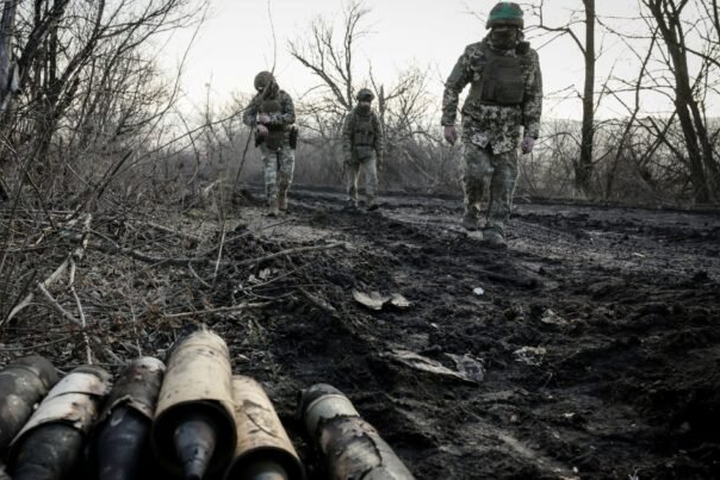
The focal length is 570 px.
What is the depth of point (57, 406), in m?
1.801
